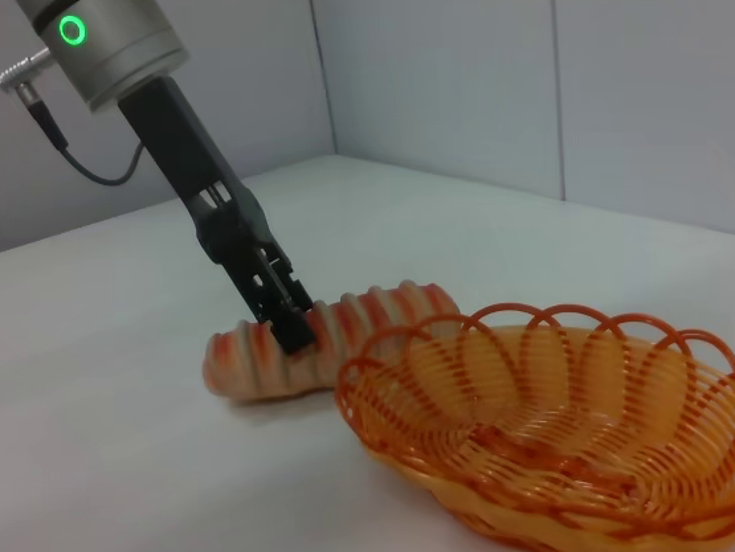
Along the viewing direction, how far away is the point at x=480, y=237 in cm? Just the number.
65.1

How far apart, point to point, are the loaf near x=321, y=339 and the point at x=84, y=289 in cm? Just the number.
33.9

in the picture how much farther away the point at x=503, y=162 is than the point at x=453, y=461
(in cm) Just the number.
39.3

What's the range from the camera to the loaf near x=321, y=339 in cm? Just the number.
43.8

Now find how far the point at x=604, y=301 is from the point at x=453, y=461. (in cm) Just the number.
19.2

